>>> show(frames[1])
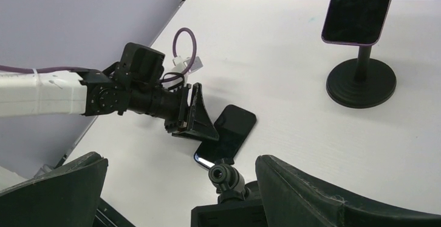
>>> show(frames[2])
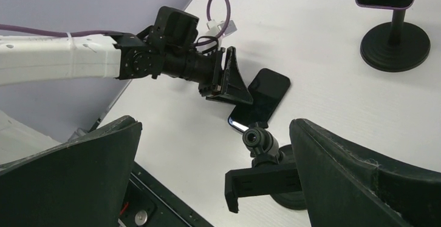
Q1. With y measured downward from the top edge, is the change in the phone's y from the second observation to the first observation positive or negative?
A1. positive

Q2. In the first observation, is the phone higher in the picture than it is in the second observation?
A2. no

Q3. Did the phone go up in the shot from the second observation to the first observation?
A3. no

